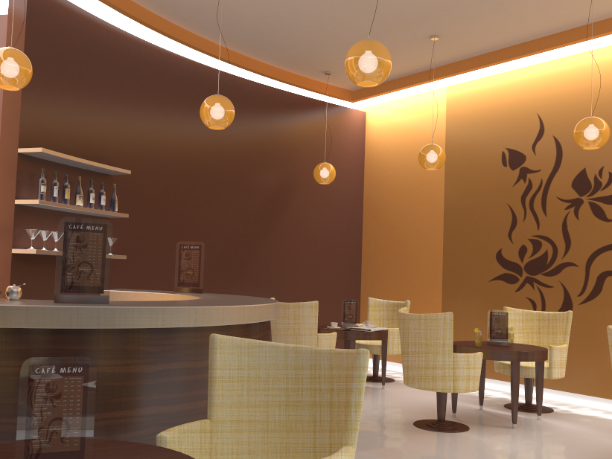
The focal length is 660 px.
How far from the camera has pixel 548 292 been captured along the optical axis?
7.63m

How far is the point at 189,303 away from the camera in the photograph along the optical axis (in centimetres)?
357

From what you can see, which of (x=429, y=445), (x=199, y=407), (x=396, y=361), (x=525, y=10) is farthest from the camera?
(x=396, y=361)

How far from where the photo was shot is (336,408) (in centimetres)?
252

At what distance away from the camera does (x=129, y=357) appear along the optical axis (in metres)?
3.06

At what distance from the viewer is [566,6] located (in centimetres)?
659

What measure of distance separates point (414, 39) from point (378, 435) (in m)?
4.48

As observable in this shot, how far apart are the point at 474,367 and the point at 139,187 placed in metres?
3.93

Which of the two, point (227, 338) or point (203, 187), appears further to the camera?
point (203, 187)

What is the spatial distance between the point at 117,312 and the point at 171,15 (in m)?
4.90

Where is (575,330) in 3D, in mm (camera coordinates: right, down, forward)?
(2951, 1110, 7344)

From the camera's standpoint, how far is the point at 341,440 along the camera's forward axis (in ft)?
7.88

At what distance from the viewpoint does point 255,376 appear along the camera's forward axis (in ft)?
8.97

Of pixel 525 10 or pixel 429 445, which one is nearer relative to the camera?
pixel 429 445

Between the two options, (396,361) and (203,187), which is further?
(396,361)

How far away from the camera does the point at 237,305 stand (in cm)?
353

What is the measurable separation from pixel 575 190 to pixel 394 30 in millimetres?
2679

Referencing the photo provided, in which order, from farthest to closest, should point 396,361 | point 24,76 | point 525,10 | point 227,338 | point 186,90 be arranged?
point 396,361 > point 186,90 > point 525,10 > point 24,76 > point 227,338

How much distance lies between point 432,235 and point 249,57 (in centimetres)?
337

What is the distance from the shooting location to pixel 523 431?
5.75m

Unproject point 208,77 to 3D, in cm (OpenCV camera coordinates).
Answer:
(-119, -186, 808)

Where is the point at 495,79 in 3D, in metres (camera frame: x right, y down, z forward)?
(2.37, -1.88, 8.39)

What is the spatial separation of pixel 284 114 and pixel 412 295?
10.0ft
